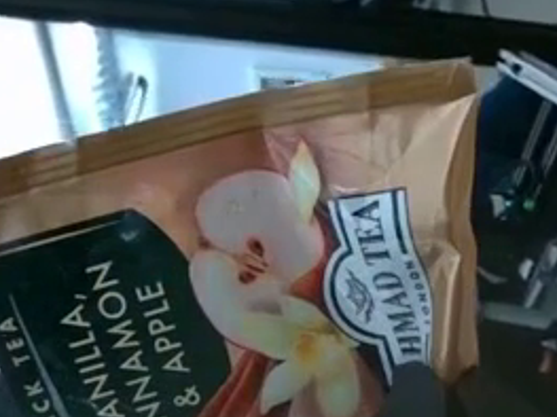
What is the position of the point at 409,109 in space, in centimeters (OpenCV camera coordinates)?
(1.9, -1.4, 9.8)

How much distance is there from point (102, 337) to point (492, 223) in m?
0.736

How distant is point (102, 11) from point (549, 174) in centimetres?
46.4

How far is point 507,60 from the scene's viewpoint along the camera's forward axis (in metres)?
0.606

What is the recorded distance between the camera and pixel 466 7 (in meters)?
0.672

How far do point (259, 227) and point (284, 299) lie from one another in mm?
12

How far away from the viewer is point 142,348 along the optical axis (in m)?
0.104

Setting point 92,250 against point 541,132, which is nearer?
point 92,250

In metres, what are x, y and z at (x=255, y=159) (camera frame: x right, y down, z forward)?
(-0.003, -0.007, 0.102)

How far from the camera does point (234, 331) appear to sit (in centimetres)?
10.5

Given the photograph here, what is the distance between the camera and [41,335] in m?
0.102

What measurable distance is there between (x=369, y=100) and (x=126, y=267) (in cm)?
4.2

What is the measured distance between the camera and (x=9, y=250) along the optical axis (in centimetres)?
10.2

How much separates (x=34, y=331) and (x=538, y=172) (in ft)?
2.344

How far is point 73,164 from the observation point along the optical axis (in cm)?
10.2

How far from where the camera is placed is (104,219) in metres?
0.102

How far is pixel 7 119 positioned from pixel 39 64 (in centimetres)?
41.6

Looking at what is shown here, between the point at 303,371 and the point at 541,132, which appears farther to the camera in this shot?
the point at 541,132

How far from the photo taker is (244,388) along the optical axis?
10.7 centimetres

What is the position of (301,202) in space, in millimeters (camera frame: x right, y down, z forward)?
(4, -1, 100)
